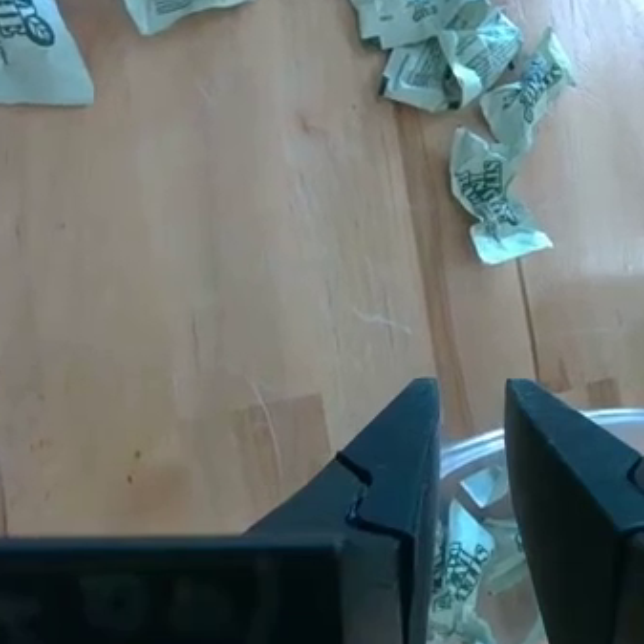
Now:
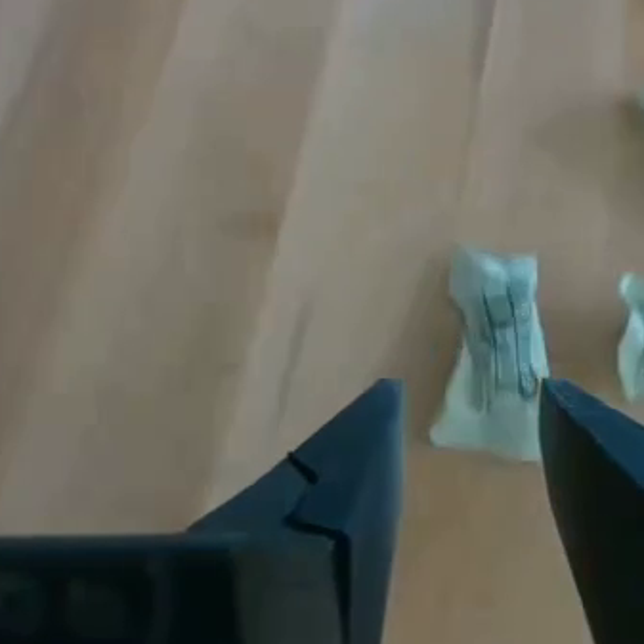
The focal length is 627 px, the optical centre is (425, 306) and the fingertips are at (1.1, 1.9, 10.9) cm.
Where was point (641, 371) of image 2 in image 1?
[152, 8]
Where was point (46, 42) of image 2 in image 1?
out of view
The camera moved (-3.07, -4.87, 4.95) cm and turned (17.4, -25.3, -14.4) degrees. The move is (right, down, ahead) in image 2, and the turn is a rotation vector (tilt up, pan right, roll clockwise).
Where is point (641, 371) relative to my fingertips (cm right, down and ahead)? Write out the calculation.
Same point in image 1: (152, 8)
Lens distortion: small
With the camera's turn undone = (152, 8) rotated by (-17.4, 25.3, 14.4) degrees = (501, 213)
Disparity in y = 213 - 371 = -158 px
Pixels from centre = 213 - 306 = -93 px
Depth = (focal length * move down - pixels from centre * move ahead) / disparity = (627 * (-4.87) - (-93) * 4.95) / (-158) = (-3053.49 - (-460.35)) / (-158) = -2593.14 / (-158) = 16.4 cm
Right of the camera = (x - centre x) * depth / focal length = (641 - 425) * 16.4 / 627 = 5.6 cm
Down from the camera = (y - centre y) * depth / focal length = (371 - 306) * 16.4 / 627 = 1.7 cm
From the fingertips = (right, down, depth) - fingertips = (5.6, 1.7, 16.4) - (1.1, 1.9, 10.9) = (4.5, -0.2, 5.5) cm
Between the fingers? no
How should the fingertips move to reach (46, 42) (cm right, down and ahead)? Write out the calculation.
Same point in image 1: out of view, so can't triangulate
Estimated depth: about 17.0 cm
Right of the camera = (x - centre x) * depth / focal length = (46 - 425) * 17.0 / 627 = -10.3 cm
Down from the camera = (y - centre y) * depth / focal length = (42 - 306) * 17.0 / 627 = -7.2 cm
From the fingertips = (right, down, depth) - fingertips = (-10.3, -7.2, 17.0) - (1.1, 1.9, 10.9) = (-11.4, -9.1, 6.1) cm
Between the fingers? no
